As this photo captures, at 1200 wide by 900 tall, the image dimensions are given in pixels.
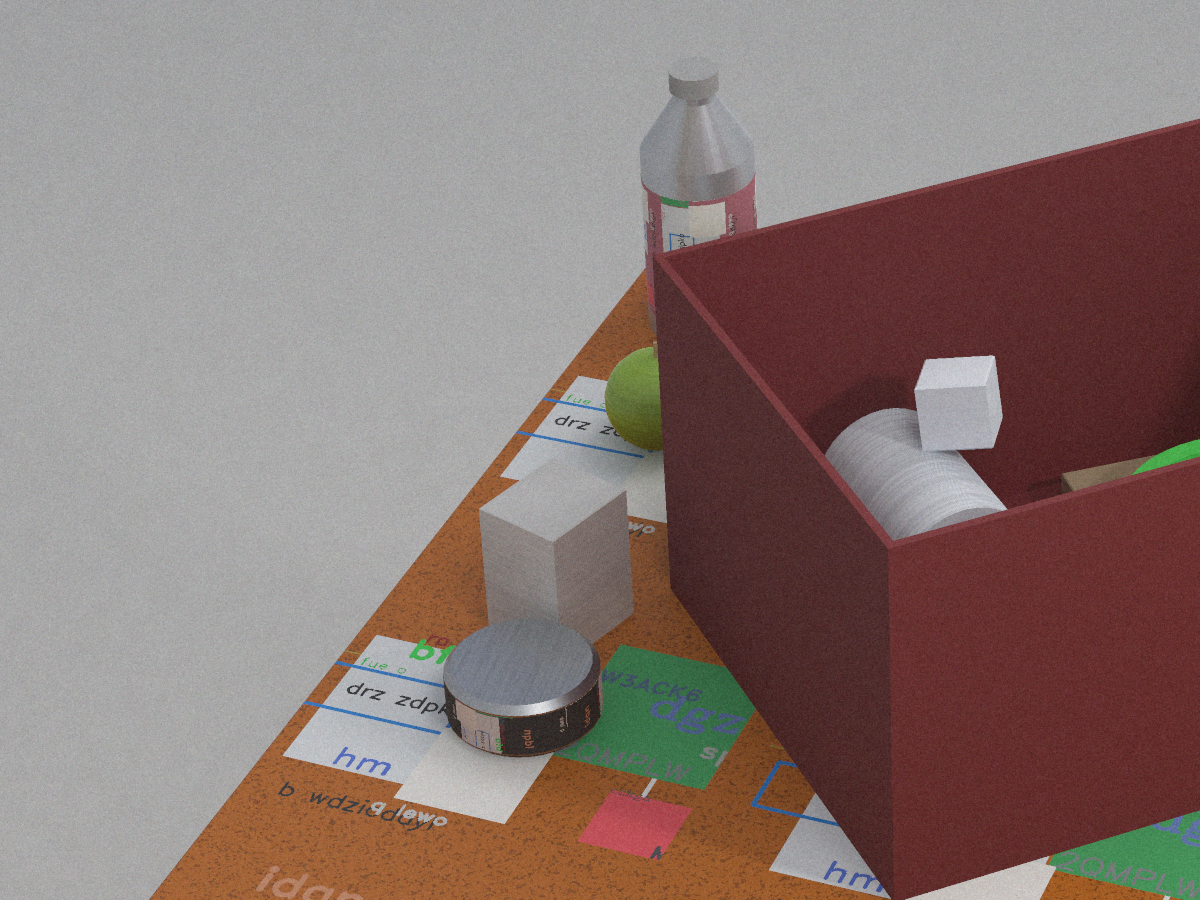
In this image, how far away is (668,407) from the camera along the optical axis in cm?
219.4

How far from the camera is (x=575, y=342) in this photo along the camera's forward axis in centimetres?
403.9

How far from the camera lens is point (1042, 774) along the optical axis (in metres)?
2.033

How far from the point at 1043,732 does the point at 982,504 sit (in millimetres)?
173

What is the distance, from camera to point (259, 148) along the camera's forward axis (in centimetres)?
440.2

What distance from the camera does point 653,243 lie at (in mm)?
2458

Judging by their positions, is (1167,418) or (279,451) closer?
(1167,418)

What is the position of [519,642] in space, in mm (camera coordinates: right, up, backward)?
(-44, -104, -2182)

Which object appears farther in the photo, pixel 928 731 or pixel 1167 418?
pixel 1167 418

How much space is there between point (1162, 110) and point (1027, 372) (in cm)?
213.7

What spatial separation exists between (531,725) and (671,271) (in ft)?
0.827

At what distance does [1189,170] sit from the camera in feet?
7.392

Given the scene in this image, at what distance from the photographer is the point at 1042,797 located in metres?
2.041

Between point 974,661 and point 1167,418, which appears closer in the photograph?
point 974,661

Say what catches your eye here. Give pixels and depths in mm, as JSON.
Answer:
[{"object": "can", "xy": [523, 688], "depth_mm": 2148}]

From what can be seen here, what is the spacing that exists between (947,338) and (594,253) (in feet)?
6.382

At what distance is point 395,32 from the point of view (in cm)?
460.9

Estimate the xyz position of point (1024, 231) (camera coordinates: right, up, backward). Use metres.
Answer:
(0.235, 0.121, -2.232)
